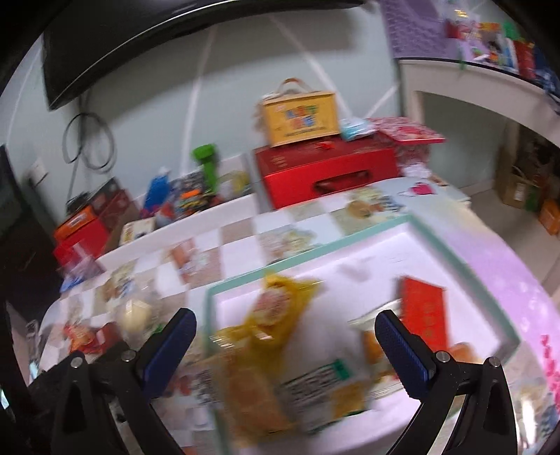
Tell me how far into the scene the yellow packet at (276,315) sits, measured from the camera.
Roughly 188 mm
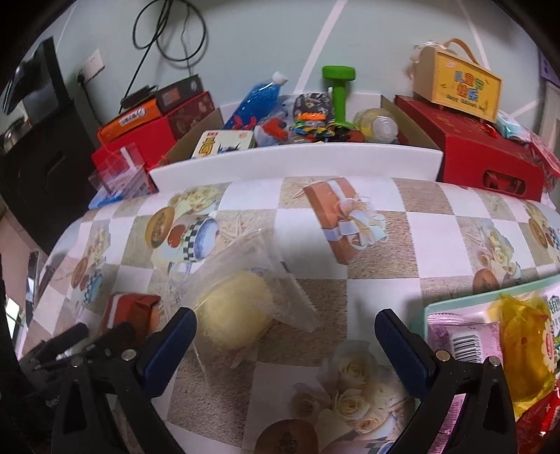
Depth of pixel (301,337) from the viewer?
Roughly 140 mm
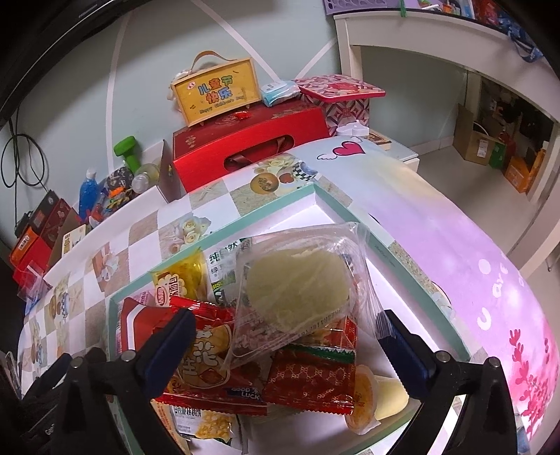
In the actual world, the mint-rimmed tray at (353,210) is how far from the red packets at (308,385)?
Roughly 156 mm
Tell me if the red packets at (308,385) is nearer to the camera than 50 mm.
Nope
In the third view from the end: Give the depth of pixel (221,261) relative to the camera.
Roughly 321 mm
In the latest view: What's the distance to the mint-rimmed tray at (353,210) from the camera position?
Roughly 197 mm
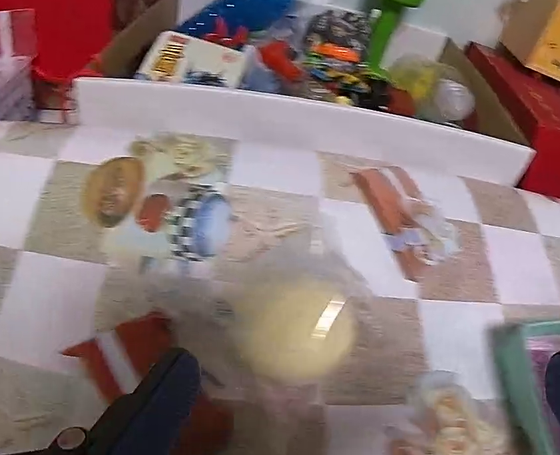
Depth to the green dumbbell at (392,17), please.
Roughly 490 mm
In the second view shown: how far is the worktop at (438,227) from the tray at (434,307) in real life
Roughly 96 mm
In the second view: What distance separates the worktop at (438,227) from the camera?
Roughly 167 mm
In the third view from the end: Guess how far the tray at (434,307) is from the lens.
Roughly 109 mm
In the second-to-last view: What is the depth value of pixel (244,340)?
Roughly 116 mm
